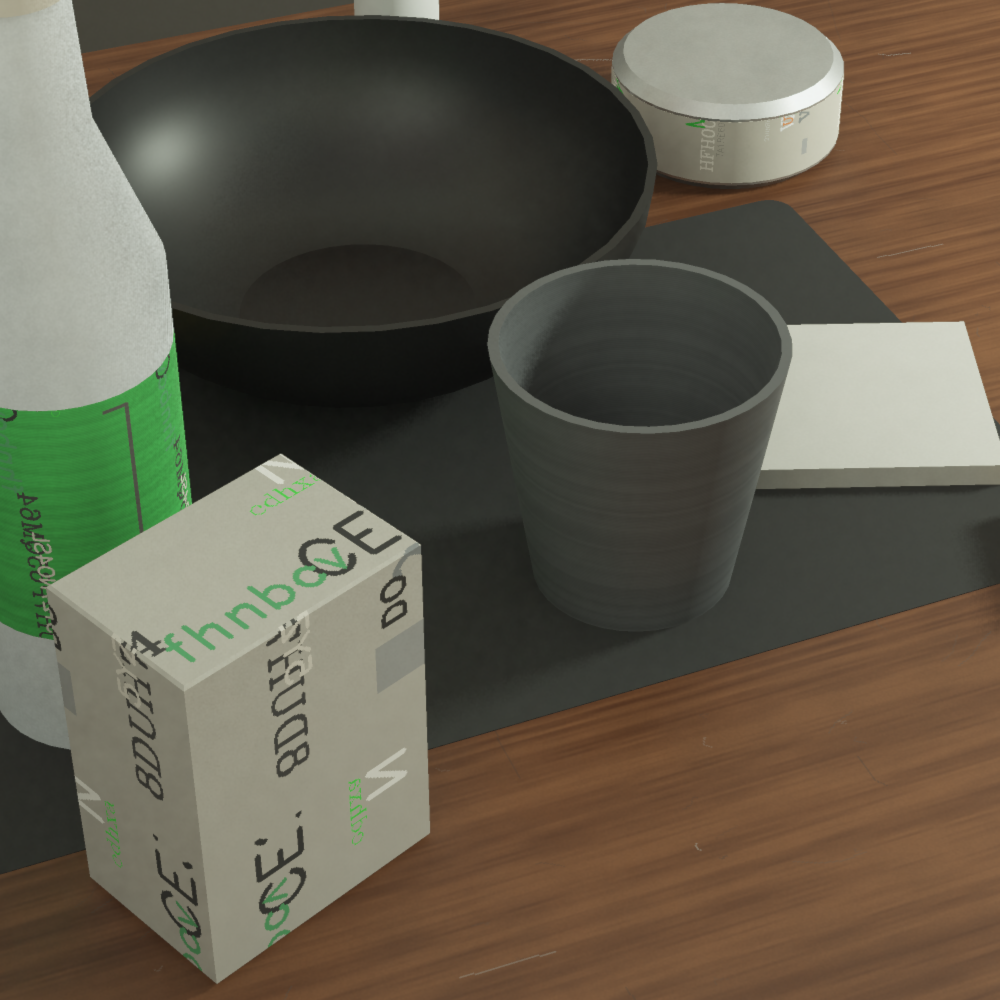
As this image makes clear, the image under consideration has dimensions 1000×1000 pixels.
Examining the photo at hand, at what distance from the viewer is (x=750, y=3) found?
1032 mm

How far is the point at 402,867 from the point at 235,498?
4.37 inches

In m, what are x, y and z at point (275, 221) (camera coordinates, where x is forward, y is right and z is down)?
(0.888, -0.079, -0.098)

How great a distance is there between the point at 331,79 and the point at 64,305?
0.32 metres

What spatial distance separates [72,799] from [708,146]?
0.36 metres

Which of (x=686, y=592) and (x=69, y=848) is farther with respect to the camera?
(x=686, y=592)

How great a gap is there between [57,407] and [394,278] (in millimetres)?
263

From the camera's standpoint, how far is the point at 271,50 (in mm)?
891

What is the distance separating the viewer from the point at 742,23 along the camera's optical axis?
3.100ft

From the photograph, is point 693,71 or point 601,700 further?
point 693,71

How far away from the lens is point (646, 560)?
706 millimetres

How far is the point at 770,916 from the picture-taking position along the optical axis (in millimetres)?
643

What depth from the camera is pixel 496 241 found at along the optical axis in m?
0.88

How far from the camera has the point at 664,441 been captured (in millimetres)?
671

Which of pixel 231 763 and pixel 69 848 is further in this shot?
pixel 69 848

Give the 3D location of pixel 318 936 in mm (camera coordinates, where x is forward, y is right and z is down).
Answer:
(638, -46, 110)

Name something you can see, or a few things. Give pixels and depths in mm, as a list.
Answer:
- bowl (369, 196): 896 mm
- cup (637, 488): 684 mm

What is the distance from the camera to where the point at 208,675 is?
0.57 meters
